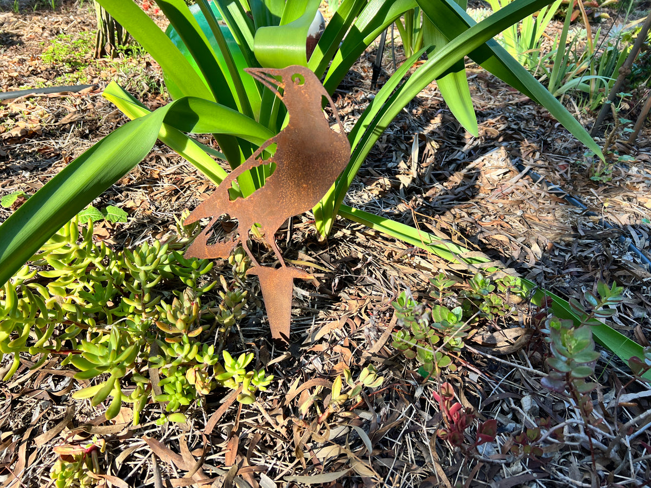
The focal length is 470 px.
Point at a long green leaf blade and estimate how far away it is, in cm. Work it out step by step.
Location: (453, 81)
Edges: (426, 16), (475, 136)
Apparent size = √((475 - 426)² + (136 - 16)²) = 130 px
Physical size ≈ 16.0 cm
Depth = focal length · physical size / apparent size = 470 · 16.0 / 130 = 57.8 cm
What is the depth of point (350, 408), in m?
0.489
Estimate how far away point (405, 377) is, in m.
0.513
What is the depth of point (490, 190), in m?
0.799
